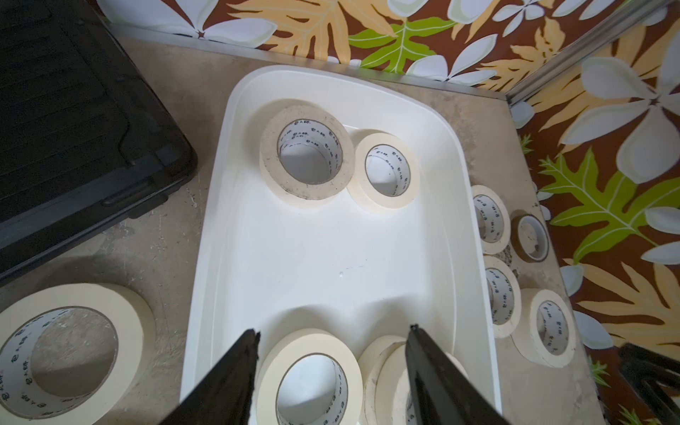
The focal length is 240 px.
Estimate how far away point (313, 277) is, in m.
0.32
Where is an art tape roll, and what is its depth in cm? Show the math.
Position in the image: (544, 338)
Edges: (539, 363), (553, 291)
Apparent span = sqrt((553 - 539)^2 + (363 - 291)^2) = 73 px
True span: about 11.9 cm
Distance from the camera = focal length * true span / apparent span = 240 * 11.9 / 73 = 39.1 cm
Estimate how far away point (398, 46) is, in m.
0.45
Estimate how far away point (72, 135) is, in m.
0.21
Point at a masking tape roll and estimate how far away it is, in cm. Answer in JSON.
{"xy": [305, 143], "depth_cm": 36.1}
